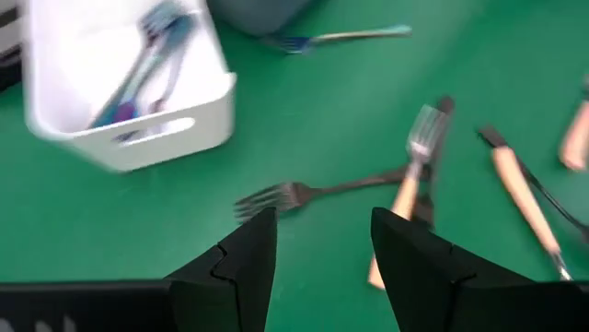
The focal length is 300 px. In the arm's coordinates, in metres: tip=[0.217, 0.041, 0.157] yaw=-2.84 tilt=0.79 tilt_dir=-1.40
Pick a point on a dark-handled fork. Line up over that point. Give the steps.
Dark-handled fork: pixel (317, 191)
Spot straight below the gripper: (283, 270)
Offset right in the image ≈ 0.031 m
Offset up in the image ≈ 0.072 m
Image right, in the arm's axes = (cos(yaw), sin(yaw)) = (cos(-2.84), sin(-2.84)) = (-0.955, -0.297)
Image up, in the arm's axes = (-sin(yaw), cos(yaw)) = (0.297, -0.955)
Move = offset right × image right + offset up × image up = 0.031 × (-0.955, -0.297) + 0.072 × (0.297, -0.955) = (-0.008, -0.078) m
Goal = tip + move = (0.217, 0.041) + (-0.008, -0.078) = (0.209, -0.037) m
Length of the move = √((-0.008)² + (-0.078)²) = 0.078 m
Lined up already (within 0.02 m)? 0.078 ≥ 0.02, so no
